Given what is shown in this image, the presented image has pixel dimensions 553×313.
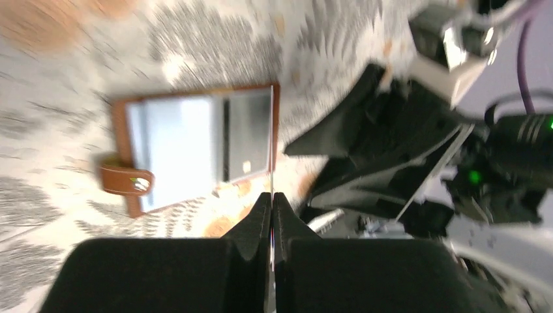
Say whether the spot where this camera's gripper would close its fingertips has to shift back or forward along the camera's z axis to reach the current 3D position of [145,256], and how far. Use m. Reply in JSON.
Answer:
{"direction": "back", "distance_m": 0.117}

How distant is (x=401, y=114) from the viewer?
24.3 centimetres

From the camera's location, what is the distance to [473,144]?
25.7 cm

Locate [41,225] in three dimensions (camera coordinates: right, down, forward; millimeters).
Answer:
(-167, 46, 195)

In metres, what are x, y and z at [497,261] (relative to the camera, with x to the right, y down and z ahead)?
(0.350, 0.162, 0.442)

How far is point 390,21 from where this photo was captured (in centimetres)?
37.8

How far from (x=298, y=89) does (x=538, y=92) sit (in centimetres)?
60.3

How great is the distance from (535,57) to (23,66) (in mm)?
812

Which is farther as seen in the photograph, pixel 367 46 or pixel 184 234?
pixel 367 46

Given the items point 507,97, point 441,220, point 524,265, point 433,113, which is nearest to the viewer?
point 433,113

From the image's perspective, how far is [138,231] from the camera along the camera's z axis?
249 mm

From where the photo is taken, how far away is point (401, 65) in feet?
1.464

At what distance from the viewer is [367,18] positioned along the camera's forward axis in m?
0.344

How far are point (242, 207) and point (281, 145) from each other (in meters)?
0.085

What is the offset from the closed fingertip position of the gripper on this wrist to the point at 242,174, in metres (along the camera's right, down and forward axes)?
(-0.035, -0.003, 0.141)

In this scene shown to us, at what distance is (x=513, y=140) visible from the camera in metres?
0.231

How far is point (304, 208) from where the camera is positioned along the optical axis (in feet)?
1.368

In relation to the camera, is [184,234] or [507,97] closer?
[184,234]

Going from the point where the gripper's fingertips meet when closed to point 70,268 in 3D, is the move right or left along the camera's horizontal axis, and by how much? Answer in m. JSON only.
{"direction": "left", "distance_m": 0.022}

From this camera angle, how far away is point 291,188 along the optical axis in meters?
0.379

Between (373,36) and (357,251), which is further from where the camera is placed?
(373,36)

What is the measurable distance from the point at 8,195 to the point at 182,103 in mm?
125

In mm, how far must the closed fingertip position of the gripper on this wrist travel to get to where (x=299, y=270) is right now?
114

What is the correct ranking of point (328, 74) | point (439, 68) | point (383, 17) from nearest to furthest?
point (439, 68), point (328, 74), point (383, 17)

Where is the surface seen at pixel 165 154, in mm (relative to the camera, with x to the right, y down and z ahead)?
(-91, -4, 225)

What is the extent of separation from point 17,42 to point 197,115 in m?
0.112

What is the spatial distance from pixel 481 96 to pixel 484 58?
0.587 metres
